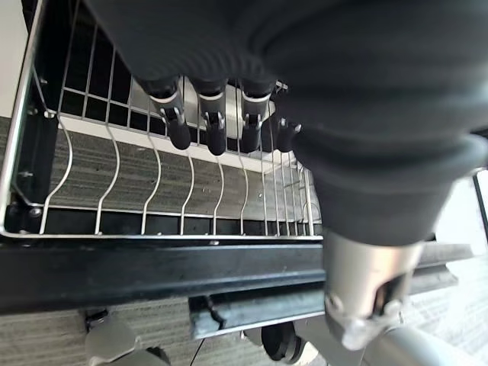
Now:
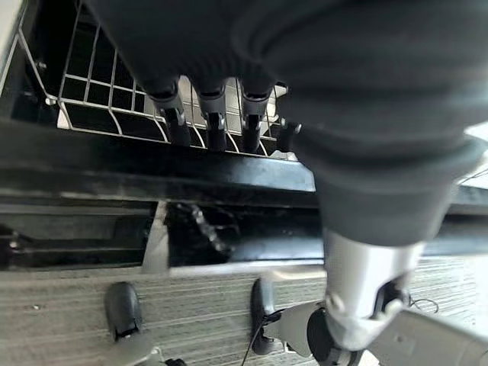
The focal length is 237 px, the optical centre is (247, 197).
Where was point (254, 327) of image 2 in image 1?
hidden
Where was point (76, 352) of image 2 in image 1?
[44, 331]
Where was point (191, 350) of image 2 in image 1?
[156, 330]
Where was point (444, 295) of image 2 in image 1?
hidden
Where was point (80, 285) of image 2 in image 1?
hidden
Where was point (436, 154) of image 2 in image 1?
on the gripper
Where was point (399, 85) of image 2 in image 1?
on the gripper
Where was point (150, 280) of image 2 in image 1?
hidden
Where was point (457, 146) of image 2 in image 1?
on the gripper
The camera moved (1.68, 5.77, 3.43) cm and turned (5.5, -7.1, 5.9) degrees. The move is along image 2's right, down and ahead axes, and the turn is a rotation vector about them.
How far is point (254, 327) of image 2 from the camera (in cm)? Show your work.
In image 1: hidden, so can't triangulate
Estimated depth ≈ 66.0 cm
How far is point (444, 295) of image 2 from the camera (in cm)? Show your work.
In image 1: hidden, so can't triangulate
Estimated depth ≈ 100.6 cm
